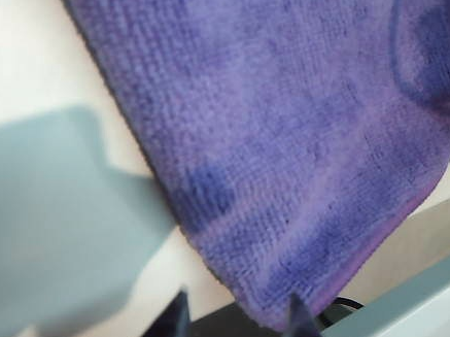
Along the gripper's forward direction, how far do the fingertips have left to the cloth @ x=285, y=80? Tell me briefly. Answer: About 6.7 centimetres.
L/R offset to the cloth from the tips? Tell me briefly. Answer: Maybe 0.9 centimetres to the right.
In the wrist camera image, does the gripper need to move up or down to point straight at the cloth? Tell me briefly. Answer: Should be up.
